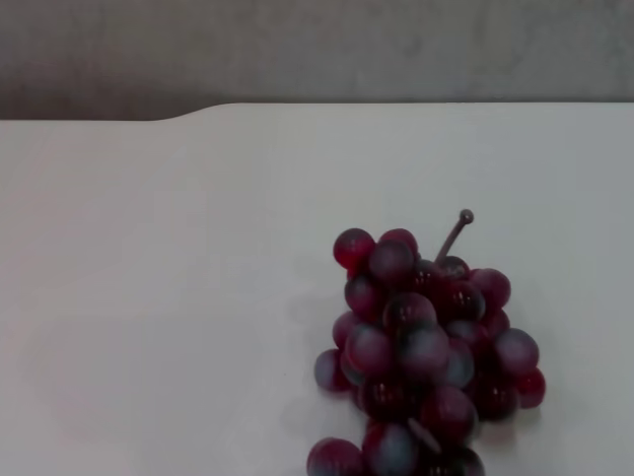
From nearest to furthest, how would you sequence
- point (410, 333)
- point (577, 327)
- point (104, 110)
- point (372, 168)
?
point (410, 333), point (577, 327), point (372, 168), point (104, 110)

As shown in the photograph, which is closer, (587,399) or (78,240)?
(587,399)

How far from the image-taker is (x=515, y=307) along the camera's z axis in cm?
30.7

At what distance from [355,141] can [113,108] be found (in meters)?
0.182

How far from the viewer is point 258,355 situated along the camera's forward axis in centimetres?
29.0

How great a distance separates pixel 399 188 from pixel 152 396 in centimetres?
18.9

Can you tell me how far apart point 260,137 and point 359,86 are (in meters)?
0.081

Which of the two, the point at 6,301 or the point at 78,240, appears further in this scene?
the point at 78,240

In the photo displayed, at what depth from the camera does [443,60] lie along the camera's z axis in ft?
1.377

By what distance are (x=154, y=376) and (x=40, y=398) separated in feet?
0.163

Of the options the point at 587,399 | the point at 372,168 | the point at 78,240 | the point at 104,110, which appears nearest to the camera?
the point at 587,399

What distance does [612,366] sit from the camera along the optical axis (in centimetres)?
28.2

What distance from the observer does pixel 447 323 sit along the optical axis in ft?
0.810

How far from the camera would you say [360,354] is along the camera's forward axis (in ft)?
0.756

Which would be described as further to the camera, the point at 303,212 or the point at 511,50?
the point at 511,50

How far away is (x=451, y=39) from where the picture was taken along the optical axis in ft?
1.338

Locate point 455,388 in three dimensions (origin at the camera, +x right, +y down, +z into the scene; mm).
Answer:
(50, 54, 222)

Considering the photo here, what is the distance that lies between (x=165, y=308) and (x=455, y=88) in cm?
25.6

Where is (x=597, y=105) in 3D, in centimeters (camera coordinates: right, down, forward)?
(19.9, -9.4, 43.8)

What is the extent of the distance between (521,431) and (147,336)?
6.93 inches

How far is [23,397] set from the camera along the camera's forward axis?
276mm

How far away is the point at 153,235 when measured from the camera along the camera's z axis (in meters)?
0.351

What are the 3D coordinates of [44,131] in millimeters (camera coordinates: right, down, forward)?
(-186, -73, 425)
